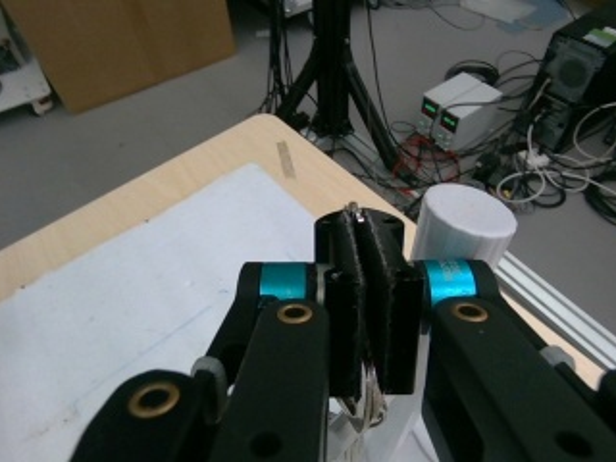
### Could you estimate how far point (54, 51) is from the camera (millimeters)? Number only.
1478

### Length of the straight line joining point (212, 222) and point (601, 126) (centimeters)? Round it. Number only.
152

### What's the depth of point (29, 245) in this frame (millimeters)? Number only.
460

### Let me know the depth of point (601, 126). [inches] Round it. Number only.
56

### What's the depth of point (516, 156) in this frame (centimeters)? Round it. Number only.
134

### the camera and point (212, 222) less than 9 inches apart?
No.

